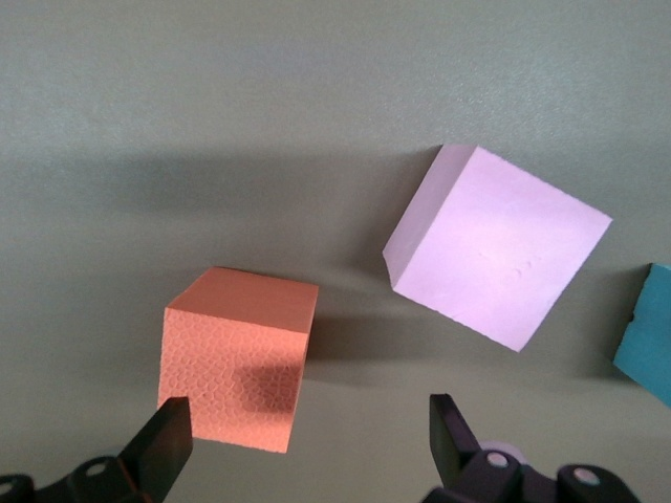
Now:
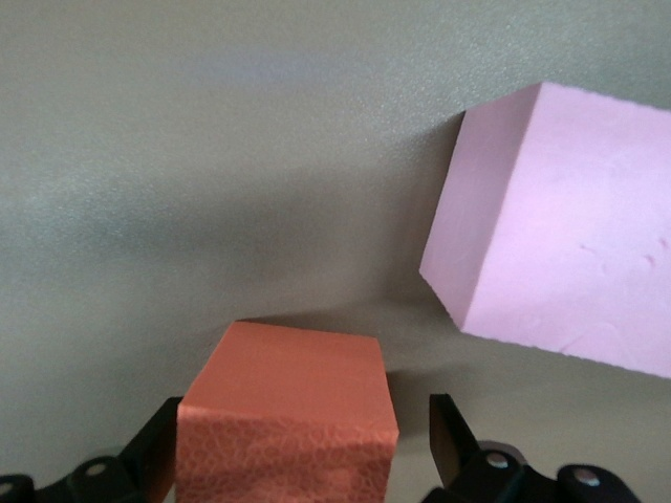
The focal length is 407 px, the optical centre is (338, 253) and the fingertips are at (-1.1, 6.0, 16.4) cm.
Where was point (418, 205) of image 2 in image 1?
[394, 204]
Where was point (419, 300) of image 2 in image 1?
[379, 272]
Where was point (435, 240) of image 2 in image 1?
[398, 231]
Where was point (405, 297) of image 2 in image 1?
[369, 268]
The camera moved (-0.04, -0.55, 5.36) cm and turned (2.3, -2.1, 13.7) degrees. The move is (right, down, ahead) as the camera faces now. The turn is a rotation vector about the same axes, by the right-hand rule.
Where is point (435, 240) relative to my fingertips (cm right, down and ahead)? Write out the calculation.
Same point in image 1: (398, 231)
Lens distortion: small
Without the rotation = (398, 231) rotated by (-2.3, 2.1, -13.7) degrees = (408, 232)
Shift in x = 408 − 435 = -27 px
Pixels from centre = 408 − 338 = 70 px
Depth = (focal length × move right − pixels from centre × move ahead) / shift = (407 × (-0.04) − 70 × 5.36) / (-27) = (-16.28 − 375.2) / (-27) = -391.48 / (-27) = 14.5 cm
Right of the camera = (x − centre x) × depth / focal length = (435 − 338) × 14.5 / 407 = 3.5 cm
Down from the camera = (y − centre y) × depth / focal length = (240 − 253) × 14.5 / 407 = -0.5 cm
From the fingertips = (right, down, depth) − fingertips = (3.5, -0.5, 14.5) − (-1.1, 6.0, 16.4) = (4.6, -6.5, -1.9) cm
Is that point where the fingertips would close? no
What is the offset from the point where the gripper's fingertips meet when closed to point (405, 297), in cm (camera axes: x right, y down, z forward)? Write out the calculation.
Same point in image 1: (369, 268)
Lens distortion: small
Without the rotation = (369, 268) rotated by (-2.3, 2.1, -13.7) degrees = (389, 275)
Shift in y = 275 − 297 = -22 px
Pixels from centre = 275 − 253 = 22 px
Depth = (focal length × move down − pixels from centre × move ahead) / shift = (407 × (-0.55) − 22 × 5.36) / (-22) = (-223.85 − 117.92) / (-22) = -341.77 / (-22) = 15.5 cm
Right of the camera = (x − centre x) × depth / focal length = (405 − 338) × 15.5 / 407 = 2.6 cm
Down from the camera = (y − centre y) × depth / focal length = (297 − 253) × 15.5 / 407 = 1.7 cm
From the fingertips = (right, down, depth) − fingertips = (2.6, 1.7, 15.5) − (-1.1, 6.0, 16.4) = (3.7, -4.3, -0.9) cm
Is that point where the fingertips would close? no
